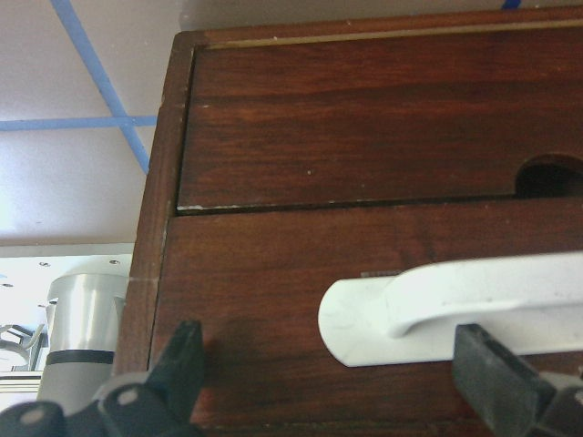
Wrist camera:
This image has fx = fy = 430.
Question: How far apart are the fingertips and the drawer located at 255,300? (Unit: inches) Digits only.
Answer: 1.1

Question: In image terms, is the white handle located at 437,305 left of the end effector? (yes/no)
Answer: No

